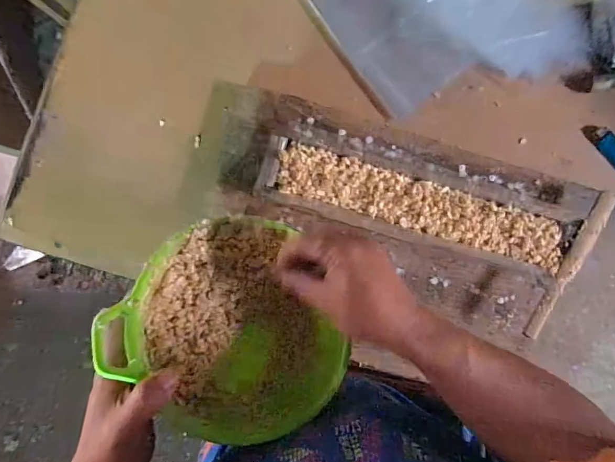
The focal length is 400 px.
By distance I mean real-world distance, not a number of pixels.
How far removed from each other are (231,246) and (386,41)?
0.386m

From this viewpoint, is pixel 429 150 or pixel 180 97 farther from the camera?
pixel 180 97

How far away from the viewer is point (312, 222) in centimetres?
51.4

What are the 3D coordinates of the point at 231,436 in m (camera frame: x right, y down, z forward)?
(-0.076, 0.206, 0.401)

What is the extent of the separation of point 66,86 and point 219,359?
1.400 feet

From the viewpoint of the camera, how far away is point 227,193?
534mm

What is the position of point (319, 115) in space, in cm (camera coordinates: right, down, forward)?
(1.7, -15.8, 54.1)

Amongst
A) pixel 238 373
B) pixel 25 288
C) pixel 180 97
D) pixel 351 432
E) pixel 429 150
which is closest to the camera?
pixel 351 432

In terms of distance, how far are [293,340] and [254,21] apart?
0.494 m

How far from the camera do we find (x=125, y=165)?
608mm

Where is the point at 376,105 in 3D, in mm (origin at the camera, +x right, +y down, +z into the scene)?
(100, -180, 563)

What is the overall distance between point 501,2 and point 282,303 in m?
0.527

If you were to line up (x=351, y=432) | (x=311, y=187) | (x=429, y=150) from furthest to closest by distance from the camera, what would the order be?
1. (x=429, y=150)
2. (x=311, y=187)
3. (x=351, y=432)

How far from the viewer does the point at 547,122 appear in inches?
22.94

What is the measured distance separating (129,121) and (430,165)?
1.461 ft

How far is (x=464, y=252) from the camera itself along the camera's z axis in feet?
1.622

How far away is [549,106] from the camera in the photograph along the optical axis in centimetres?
57.8

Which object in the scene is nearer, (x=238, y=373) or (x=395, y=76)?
(x=238, y=373)

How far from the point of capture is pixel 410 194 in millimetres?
493

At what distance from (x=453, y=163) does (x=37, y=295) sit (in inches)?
58.18

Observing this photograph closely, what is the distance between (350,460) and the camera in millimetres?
298

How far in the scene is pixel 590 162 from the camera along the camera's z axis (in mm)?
585

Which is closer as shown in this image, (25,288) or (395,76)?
(395,76)
